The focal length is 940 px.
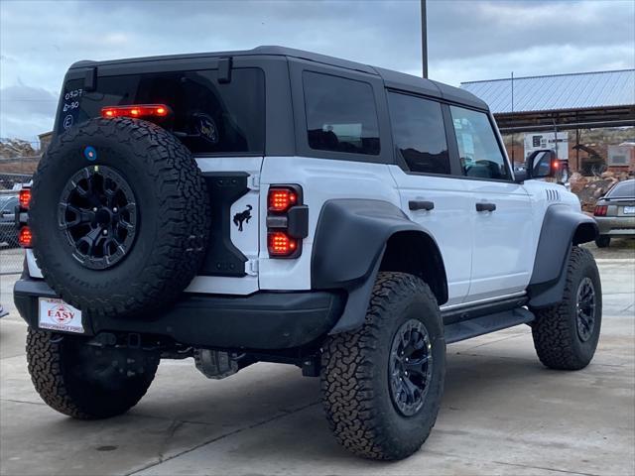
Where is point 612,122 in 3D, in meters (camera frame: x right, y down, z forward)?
(8.16, -3.20, 26.12)

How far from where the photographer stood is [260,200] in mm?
4508

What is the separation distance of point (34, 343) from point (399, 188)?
7.57 ft

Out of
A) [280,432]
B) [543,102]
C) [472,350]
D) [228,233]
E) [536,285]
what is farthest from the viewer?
[543,102]

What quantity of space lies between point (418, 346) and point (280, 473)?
3.33 feet

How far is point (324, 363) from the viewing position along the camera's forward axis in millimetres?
4719

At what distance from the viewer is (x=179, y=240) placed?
4.34 m

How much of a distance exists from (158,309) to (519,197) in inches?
125

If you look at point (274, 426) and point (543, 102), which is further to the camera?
point (543, 102)

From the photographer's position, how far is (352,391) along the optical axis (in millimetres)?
4598

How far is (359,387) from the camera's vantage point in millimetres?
4590

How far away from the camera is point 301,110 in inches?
185

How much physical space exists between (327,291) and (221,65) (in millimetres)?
1249

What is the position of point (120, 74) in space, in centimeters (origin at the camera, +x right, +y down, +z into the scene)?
(-107, -88, 512)

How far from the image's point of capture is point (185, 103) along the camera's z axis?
486 centimetres

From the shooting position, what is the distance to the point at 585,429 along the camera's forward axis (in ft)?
18.0

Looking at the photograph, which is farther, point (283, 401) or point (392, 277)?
point (283, 401)

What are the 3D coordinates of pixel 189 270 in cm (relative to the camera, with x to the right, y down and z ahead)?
(-61, 15, 445)

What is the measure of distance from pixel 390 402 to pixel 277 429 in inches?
43.6

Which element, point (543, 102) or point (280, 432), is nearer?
point (280, 432)

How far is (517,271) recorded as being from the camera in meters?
6.69

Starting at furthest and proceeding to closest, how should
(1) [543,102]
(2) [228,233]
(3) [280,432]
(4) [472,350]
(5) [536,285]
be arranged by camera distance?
(1) [543,102] → (4) [472,350] → (5) [536,285] → (3) [280,432] → (2) [228,233]

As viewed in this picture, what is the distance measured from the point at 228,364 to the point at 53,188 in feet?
4.20
